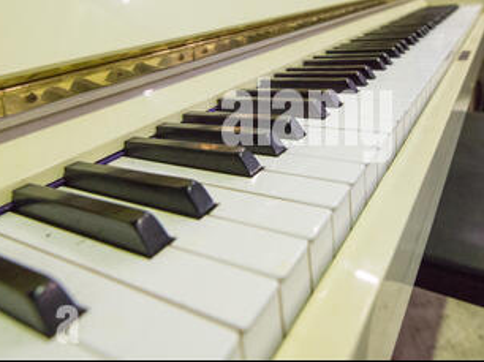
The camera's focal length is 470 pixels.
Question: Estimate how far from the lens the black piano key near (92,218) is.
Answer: Close to 0.249 m.

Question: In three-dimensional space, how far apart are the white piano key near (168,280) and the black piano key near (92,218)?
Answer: About 0.061 m apart.

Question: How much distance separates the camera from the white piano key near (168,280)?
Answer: The camera is 0.220 m from the white piano key near (168,280).

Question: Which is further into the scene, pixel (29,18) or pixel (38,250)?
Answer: Pixel (29,18) is the more distant one.

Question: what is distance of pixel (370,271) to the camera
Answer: Its depth is about 0.248 m.

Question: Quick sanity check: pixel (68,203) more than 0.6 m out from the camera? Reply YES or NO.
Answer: NO

